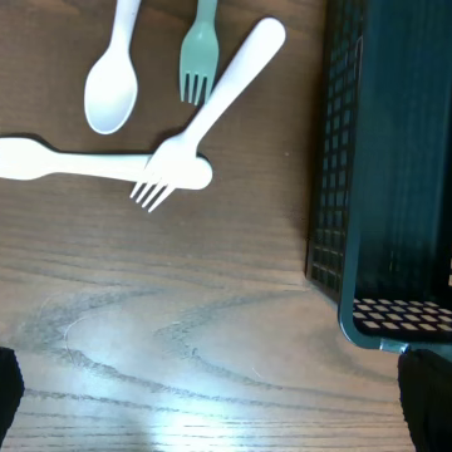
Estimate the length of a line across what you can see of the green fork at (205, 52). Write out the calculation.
Actual span ≈ 2.6 cm
Edges: (180, 52), (219, 52)
Span in pixels = 219 − 180 = 39 px
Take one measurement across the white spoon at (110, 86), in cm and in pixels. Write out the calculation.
Actual span ≈ 7.1 cm
Edges: (109, 133), (112, 27)
Span in pixels = √((112 − 109)² + (133 − 27)²) = 106 px
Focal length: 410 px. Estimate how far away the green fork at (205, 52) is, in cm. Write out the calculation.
Depth = focal length × actual span / span in pixels = 410 × 2.6 / 39 = 27.3 cm
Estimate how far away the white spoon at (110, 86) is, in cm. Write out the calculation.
Depth = focal length × actual span / span in pixels = 410 × 7.1 / 106 = 27.5 cm
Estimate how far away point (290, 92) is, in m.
0.291
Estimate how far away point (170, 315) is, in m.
0.287
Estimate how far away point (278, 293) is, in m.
0.297
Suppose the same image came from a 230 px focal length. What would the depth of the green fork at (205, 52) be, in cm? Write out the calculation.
Depth = focal length × actual span / span in pixels = 230 × 2.6 / 39 = 15.3 cm
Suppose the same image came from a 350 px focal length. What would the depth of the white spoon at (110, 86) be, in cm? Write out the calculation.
Depth = focal length × actual span / span in pixels = 350 × 7.1 / 106 = 23.4 cm
